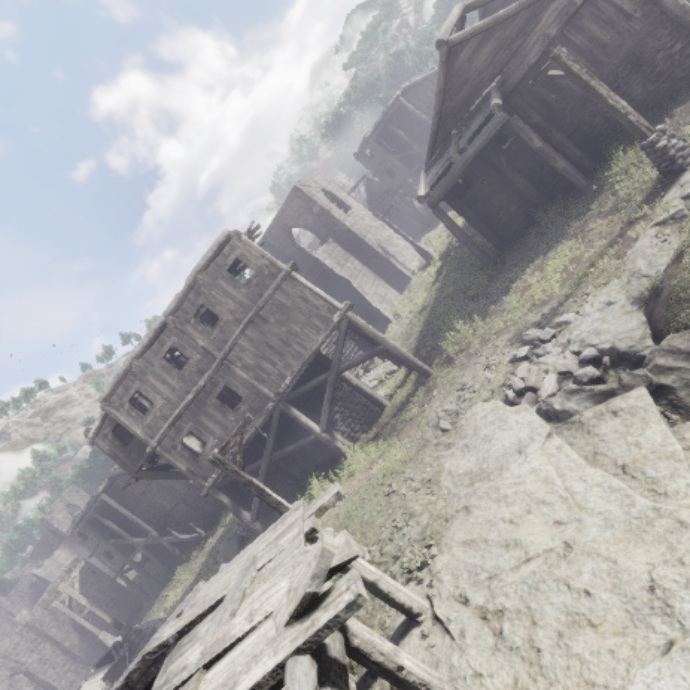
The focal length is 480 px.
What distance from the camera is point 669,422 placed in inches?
386

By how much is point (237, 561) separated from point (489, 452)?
6.68 m

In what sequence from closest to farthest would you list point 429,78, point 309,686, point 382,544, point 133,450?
point 309,686 → point 382,544 → point 133,450 → point 429,78

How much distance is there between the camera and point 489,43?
64.4 feet

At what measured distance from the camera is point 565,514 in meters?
8.16

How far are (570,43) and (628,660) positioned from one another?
20.4 meters

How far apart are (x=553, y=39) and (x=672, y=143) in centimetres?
752

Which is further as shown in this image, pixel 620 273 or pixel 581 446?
pixel 620 273

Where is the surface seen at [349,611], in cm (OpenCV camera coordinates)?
(3, 260, 456)

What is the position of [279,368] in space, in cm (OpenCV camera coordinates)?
(-278, 101, 1951)

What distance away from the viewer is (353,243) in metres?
36.9

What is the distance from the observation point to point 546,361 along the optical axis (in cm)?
1327

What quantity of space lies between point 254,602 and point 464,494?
655cm

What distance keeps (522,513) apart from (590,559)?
1.97m

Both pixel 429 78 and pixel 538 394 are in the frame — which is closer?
pixel 538 394

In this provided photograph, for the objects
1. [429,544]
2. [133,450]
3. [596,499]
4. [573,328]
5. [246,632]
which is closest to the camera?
[246,632]

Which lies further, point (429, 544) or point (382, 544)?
point (382, 544)

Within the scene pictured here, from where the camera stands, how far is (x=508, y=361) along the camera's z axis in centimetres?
1476

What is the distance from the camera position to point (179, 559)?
41040 millimetres

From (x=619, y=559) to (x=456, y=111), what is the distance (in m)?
19.7

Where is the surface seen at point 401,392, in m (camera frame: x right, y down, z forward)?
(2.38, 2.12, 21.06)

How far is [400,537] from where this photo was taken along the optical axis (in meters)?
11.6

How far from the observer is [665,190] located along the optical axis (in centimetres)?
1445
